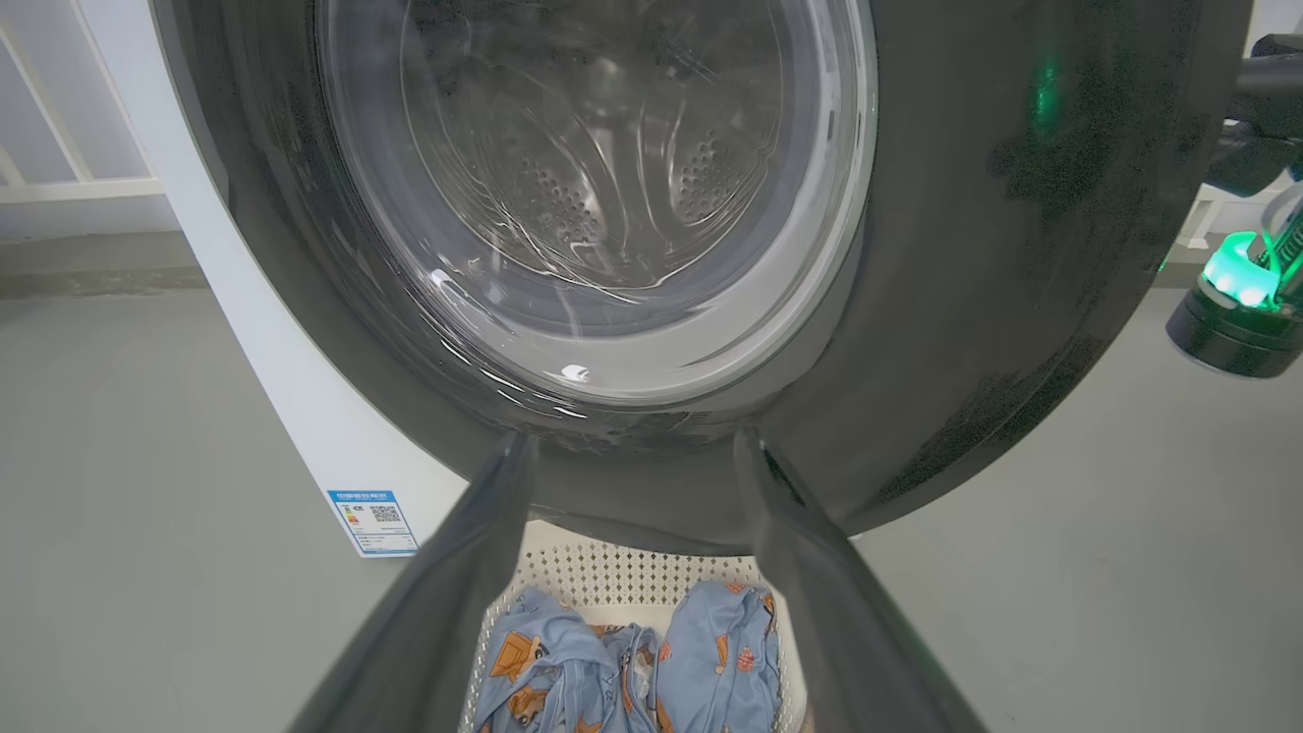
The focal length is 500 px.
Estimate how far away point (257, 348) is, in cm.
38.3
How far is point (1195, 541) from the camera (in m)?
0.577
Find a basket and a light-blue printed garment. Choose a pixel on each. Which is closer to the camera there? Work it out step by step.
Basket: at (622, 583), depth ≈ 50.1 cm
Light-blue printed garment: at (717, 673), depth ≈ 39.9 cm
Comparison: 39.9 < 50.1
Closer: light-blue printed garment
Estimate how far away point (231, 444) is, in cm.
71.0
